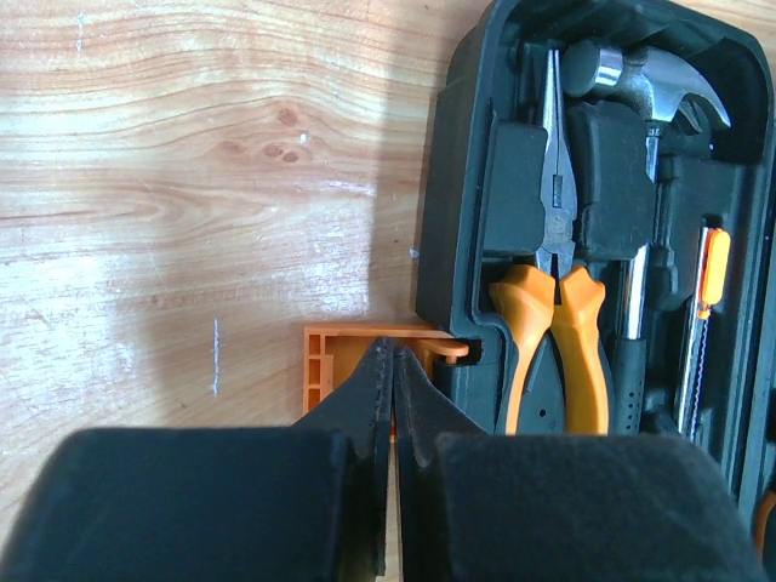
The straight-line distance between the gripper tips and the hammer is 131 mm.
